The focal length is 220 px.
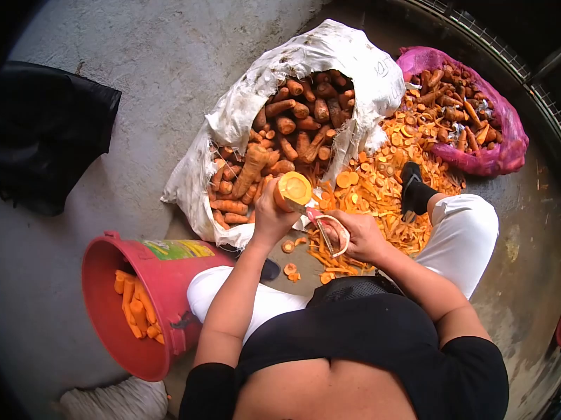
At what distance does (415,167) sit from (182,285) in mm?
871

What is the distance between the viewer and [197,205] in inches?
31.32

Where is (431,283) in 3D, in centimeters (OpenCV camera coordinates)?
(25.7, 12.5, 28.5)

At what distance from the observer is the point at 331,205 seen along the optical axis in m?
0.750

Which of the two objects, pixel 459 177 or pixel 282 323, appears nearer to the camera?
pixel 282 323

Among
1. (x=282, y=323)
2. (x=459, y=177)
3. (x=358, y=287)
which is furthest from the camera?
(x=459, y=177)

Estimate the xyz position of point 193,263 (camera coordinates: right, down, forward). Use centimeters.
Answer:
(-27.4, 16.3, 62.0)

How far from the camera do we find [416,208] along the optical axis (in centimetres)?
67.1

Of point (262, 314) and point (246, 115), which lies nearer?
point (262, 314)

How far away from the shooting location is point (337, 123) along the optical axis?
0.657 meters

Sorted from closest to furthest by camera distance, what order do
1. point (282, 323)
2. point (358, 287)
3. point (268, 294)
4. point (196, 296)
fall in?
point (282, 323), point (358, 287), point (196, 296), point (268, 294)

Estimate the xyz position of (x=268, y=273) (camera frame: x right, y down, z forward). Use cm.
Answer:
(-5.0, 25.6, 83.7)

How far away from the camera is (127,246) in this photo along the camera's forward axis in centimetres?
43.9

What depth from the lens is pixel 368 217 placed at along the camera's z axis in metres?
0.330

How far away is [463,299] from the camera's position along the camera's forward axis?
0.255 meters

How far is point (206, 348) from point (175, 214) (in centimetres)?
81.2

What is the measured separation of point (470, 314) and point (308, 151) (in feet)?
2.254

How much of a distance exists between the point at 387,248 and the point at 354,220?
0.269ft

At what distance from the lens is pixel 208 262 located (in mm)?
703

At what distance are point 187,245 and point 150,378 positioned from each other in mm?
479

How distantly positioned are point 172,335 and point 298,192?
0.409m

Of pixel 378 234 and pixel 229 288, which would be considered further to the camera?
pixel 229 288

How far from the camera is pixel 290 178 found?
34.4 centimetres
